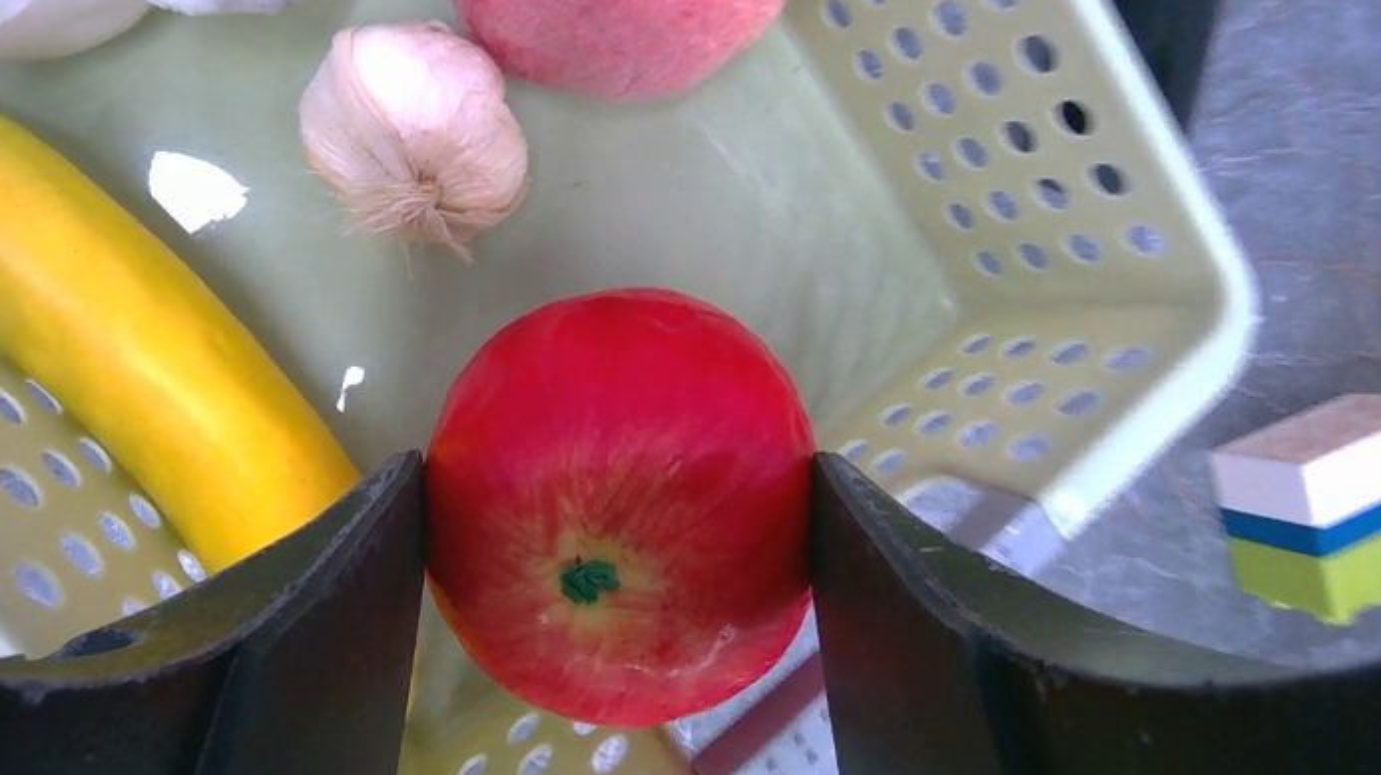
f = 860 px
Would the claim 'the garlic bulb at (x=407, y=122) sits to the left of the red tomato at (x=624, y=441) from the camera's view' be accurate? yes
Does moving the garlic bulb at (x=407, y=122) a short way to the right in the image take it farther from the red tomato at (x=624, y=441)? no
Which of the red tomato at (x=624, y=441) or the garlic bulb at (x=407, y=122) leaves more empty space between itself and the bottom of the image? the garlic bulb
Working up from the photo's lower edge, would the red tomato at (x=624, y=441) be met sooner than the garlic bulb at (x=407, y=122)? yes
